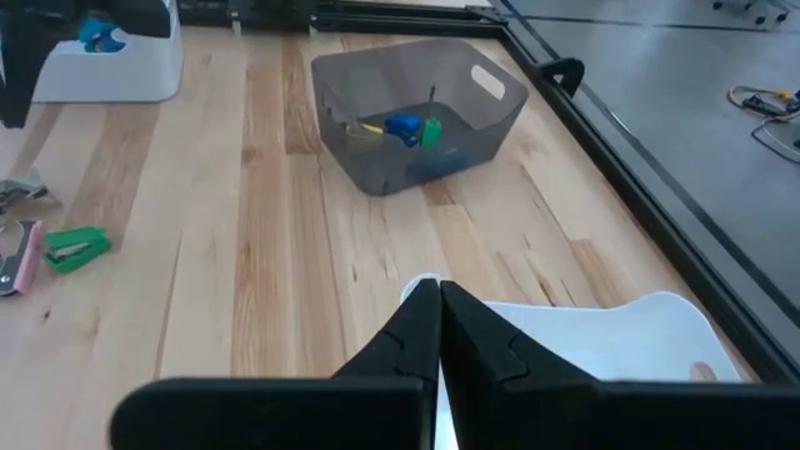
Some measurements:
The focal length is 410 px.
If you stood in front of the camera looking at it, would the pink staple remover be on your right? -> Yes.
A crop window starts centred on the image; to bring it closer to the pink staple remover, should it slide right or left? -> Left.
